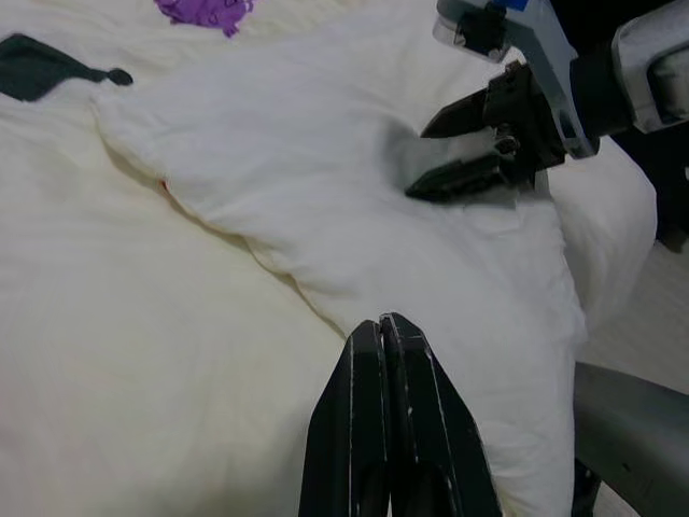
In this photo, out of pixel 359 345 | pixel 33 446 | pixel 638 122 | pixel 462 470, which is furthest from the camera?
pixel 638 122

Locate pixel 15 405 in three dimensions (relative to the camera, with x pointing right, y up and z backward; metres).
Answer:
(-0.149, -0.066, -0.192)

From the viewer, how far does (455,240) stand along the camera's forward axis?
0.878 ft

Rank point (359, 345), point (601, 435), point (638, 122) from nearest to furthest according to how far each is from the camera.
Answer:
point (359, 345)
point (638, 122)
point (601, 435)

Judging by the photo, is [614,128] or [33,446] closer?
[33,446]

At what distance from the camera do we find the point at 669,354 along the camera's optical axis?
899mm

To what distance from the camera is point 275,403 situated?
21.6 cm

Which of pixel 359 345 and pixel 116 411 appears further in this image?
pixel 116 411

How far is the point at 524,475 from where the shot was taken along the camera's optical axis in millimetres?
247

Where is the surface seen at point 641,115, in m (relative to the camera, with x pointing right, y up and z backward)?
(0.156, 0.076, -0.233)

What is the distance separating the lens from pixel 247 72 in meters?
0.319

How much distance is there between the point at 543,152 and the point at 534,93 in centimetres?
3.6

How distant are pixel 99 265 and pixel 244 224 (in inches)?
3.30

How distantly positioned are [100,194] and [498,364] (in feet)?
0.865

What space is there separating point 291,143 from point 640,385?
0.335 meters

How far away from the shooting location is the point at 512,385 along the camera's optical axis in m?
0.244

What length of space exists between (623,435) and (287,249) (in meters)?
0.284

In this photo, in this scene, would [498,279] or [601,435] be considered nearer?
[498,279]

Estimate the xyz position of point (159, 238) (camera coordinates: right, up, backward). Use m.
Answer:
(-0.115, 0.011, -0.262)

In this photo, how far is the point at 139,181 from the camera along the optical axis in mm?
290

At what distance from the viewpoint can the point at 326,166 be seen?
0.295 metres

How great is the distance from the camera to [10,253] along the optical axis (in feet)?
0.768

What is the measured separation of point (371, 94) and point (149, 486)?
0.310m
